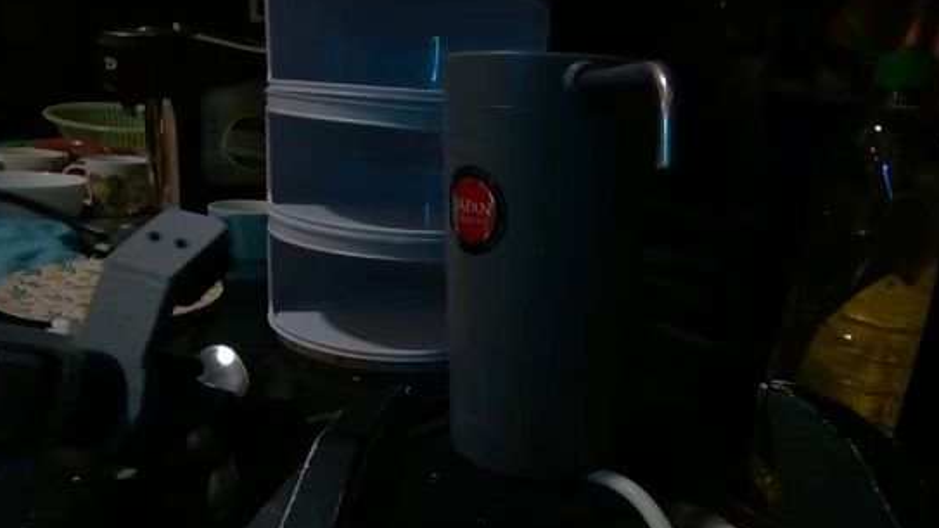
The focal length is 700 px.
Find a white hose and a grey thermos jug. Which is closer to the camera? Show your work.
White hose: pixel (614, 482), depth ≈ 41.1 cm
Grey thermos jug: pixel (557, 139), depth ≈ 35.7 cm
Compare the depths: 35.7 < 41.1
Answer: grey thermos jug
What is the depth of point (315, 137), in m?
0.53
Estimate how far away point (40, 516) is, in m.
0.33
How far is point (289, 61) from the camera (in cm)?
52.7
